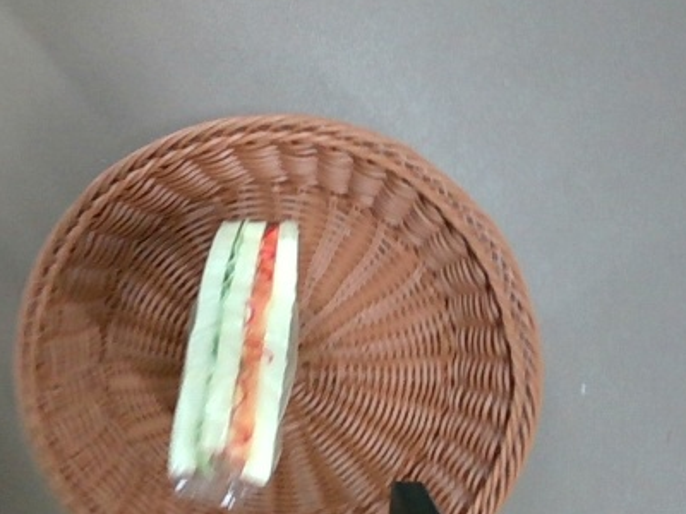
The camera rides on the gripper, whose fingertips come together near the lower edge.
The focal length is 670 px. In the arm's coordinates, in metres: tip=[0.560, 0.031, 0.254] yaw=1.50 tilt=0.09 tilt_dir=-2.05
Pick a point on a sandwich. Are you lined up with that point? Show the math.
Sandwich: pixel (240, 358)
Spot straight below the gripper: (249, 337)
Error right in the picture: about -0.003 m
Error up in the picture: about -0.009 m
Picture right, in the arm's axes = (cos(yaw), sin(yaw)) = (cos(1.50), sin(1.50)) = (0.071, 0.997)
Picture up, in the arm's axes = (-sin(yaw), cos(yaw)) = (-0.997, 0.071)
Move = error right * picture right + error up * picture up = -0.003 * (0.071, 0.997) + (-0.009) * (-0.997, 0.071) = (0.009, -0.004) m
Goal = tip + move = (0.560, 0.031) + (0.009, -0.004) = (0.569, 0.027) m
Length of the move = sqrt(0.009^2 + (-0.004)^2) = 0.010 m
Lined up (within 0.02 m)? 0.010 < 0.02, so yes
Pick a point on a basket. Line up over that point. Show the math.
Basket: pixel (415, 374)
Spot straight below the gripper: (249, 337)
Error right in the picture: about 0.096 m
Error up in the picture: about -0.037 m
Picture right, in the arm's axes = (cos(yaw), sin(yaw)) = (cos(1.50), sin(1.50)) = (0.071, 0.997)
Picture up, in the arm's axes = (-sin(yaw), cos(yaw)) = (-0.997, 0.071)
Move = error right * picture right + error up * picture up = 0.096 * (0.071, 0.997) + (-0.037) * (-0.997, 0.071) = (0.044, 0.093) m
Goal = tip + move = (0.560, 0.031) + (0.044, 0.093) = (0.604, 0.124) m
Length of the move = sqrt(0.044^2 + 0.093^2) = 0.103 m
Lined up before the move (within 0.02 m)? 0.103 >= 0.02, so no
